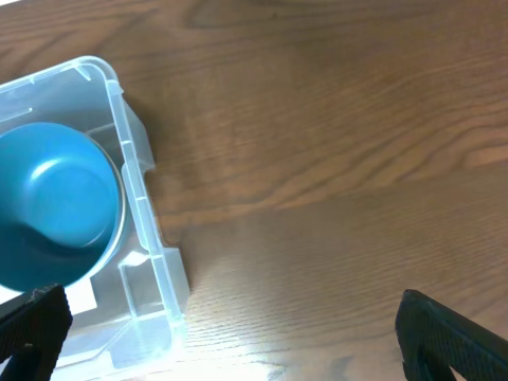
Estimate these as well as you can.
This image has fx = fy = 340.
The forward distance from the fingertips along the tool axis to the container located at (107, 337) is 23cm.
Distance from the claw tips to the light blue cup is estimated at 37cm.
Centering the tool tip on the container located at (107, 337) calls for a sideways translation of 15cm to the left.
